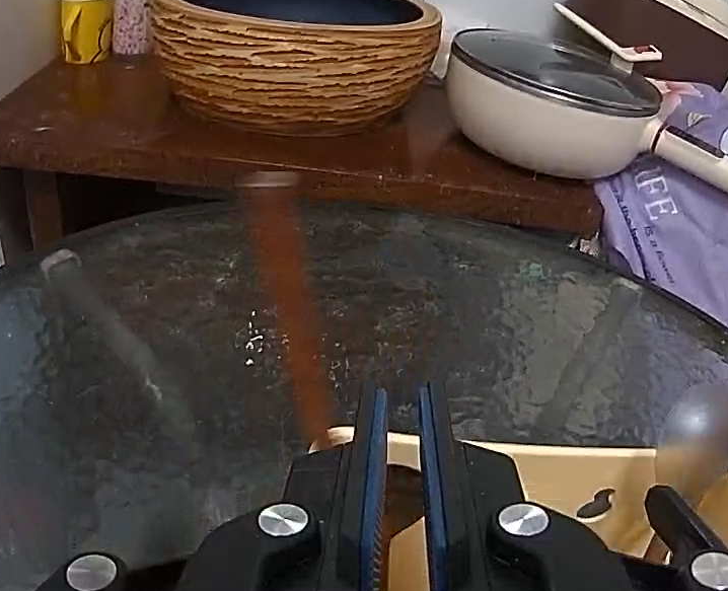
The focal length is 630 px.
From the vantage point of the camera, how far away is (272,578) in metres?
0.072

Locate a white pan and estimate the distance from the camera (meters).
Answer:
[549,105], 0.639 meters

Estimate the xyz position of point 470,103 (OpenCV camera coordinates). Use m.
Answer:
(0.126, -0.226, 0.704)

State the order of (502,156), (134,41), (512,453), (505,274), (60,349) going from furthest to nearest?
(134,41) > (502,156) > (505,274) > (60,349) > (512,453)

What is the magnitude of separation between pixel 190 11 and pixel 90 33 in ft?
1.052

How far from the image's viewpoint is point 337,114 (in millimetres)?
687

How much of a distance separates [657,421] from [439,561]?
0.409 m

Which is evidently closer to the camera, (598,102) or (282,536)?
(282,536)

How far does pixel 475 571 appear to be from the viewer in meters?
0.074

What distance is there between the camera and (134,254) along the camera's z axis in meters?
0.491

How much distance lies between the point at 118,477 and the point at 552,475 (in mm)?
246

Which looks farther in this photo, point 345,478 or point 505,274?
point 505,274

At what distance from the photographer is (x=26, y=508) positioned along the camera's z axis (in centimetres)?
29.4

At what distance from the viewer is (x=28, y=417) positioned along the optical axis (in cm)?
34.3

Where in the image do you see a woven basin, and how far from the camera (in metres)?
[295, 55], 0.615 metres

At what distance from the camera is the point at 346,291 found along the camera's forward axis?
0.499 meters

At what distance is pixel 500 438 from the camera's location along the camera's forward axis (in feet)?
1.292

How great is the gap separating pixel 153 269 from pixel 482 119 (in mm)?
422

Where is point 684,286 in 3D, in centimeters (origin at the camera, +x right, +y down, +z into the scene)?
(38.7, -0.5, 68.3)
